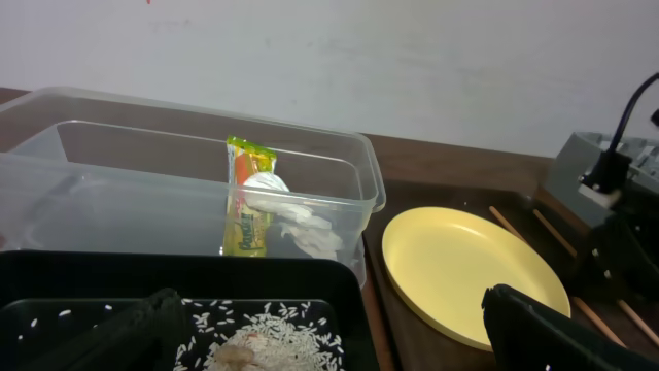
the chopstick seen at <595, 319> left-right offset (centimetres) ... right by 26
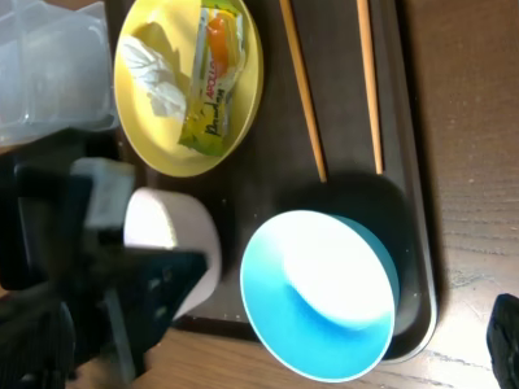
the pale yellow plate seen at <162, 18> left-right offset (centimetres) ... left by 11
